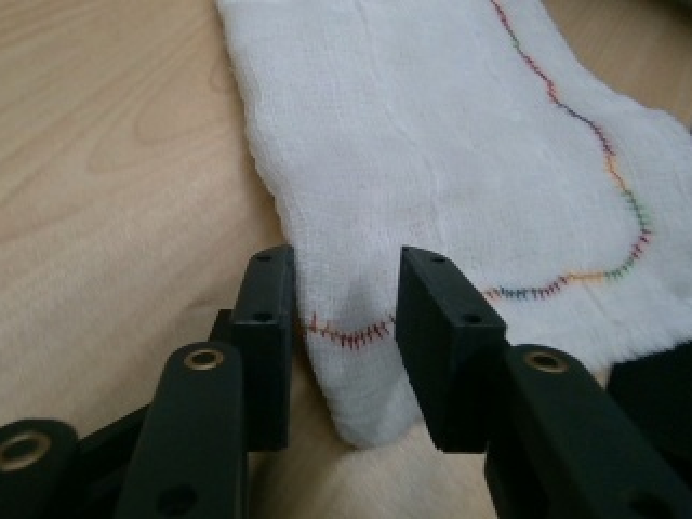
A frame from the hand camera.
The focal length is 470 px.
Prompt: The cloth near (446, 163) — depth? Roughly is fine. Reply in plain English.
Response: Estimated at 19 centimeters.

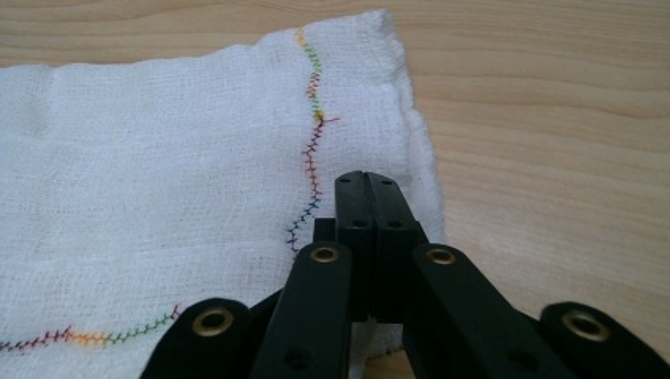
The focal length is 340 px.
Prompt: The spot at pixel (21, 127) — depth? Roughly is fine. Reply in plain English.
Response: Estimated at 14 centimeters.

